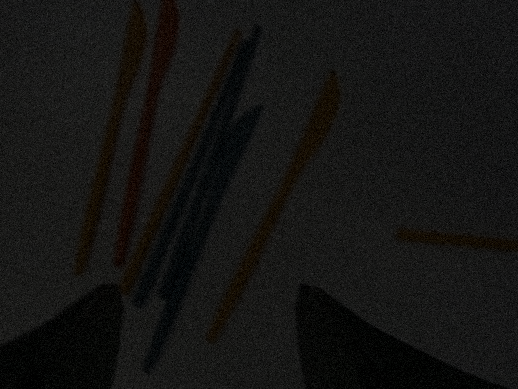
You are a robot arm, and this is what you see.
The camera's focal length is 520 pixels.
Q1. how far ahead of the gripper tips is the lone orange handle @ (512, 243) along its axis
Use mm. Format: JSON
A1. {"result_mm": 109}

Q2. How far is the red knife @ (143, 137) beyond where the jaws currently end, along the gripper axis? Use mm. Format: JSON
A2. {"result_mm": 185}

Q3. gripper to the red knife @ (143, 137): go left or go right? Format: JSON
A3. {"result": "left"}

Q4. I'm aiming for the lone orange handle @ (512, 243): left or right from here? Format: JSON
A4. {"result": "right"}

